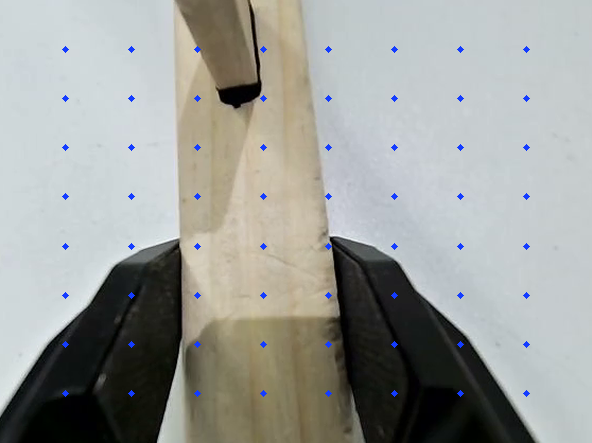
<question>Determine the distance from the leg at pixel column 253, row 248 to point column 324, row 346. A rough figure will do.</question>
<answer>29 millimeters</answer>
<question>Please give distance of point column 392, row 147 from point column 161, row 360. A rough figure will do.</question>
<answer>92 millimeters</answer>
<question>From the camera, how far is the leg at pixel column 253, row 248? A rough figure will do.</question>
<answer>80 millimeters</answer>
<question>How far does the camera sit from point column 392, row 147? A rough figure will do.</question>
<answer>109 millimeters</answer>
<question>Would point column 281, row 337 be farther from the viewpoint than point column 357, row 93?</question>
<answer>No</answer>
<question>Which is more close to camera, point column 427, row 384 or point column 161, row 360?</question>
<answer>Point column 427, row 384</answer>
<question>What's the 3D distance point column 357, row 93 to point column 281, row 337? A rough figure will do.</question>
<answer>86 millimeters</answer>
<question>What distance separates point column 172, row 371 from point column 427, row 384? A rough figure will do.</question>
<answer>57 millimeters</answer>
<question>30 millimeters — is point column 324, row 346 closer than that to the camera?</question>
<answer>No</answer>
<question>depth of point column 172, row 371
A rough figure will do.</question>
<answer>75 millimeters</answer>
